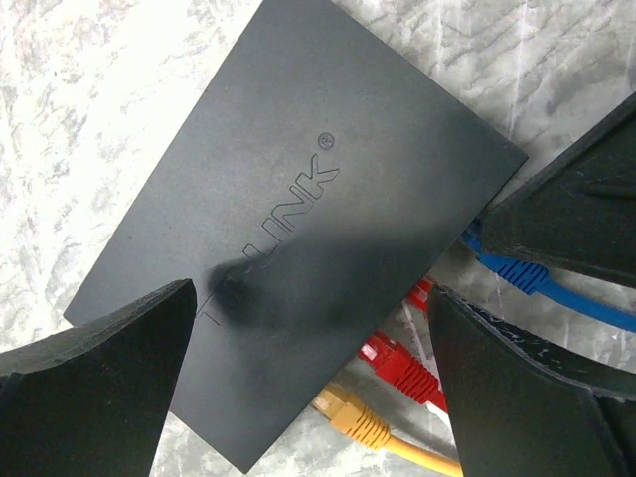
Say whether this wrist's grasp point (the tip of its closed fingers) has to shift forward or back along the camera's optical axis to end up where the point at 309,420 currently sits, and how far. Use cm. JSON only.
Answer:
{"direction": "forward", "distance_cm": 3.9}

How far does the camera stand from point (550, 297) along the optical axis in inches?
5.98

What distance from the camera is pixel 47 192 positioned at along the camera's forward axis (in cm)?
20.0

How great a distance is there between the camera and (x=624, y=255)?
0.110 m

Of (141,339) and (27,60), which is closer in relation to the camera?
(141,339)

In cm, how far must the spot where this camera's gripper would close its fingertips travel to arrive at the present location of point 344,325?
1.8

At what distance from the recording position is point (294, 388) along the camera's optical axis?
6.28 inches

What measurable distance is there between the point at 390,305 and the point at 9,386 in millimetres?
109

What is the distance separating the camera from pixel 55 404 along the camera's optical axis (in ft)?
0.246

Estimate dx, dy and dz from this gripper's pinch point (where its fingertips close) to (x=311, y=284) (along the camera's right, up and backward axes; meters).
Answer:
(0.001, 0.002, -0.002)

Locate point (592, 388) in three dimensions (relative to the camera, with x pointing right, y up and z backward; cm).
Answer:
(4.1, -2.2, -6.2)

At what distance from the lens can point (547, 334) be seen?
0.530 feet

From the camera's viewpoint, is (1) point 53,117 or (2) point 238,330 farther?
(1) point 53,117

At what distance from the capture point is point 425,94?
13.5 centimetres

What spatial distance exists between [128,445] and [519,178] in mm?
149

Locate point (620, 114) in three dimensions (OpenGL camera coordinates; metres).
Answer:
(0.075, 0.030, -0.103)

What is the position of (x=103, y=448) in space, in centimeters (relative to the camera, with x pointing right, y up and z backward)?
(-4.6, -4.5, -9.2)

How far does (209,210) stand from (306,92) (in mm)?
54

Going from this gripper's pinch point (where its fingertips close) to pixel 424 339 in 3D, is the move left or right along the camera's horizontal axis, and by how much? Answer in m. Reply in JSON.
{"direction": "right", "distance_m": 0.046}

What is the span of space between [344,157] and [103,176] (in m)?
0.115

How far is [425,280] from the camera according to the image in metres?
0.156

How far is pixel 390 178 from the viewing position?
14.1 centimetres

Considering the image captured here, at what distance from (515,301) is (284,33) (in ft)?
0.419

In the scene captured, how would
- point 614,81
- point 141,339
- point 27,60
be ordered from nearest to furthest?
point 141,339 < point 614,81 < point 27,60

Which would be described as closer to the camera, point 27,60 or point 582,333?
point 582,333

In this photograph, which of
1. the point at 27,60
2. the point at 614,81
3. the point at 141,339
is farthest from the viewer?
the point at 27,60

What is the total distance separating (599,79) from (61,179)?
0.223 meters
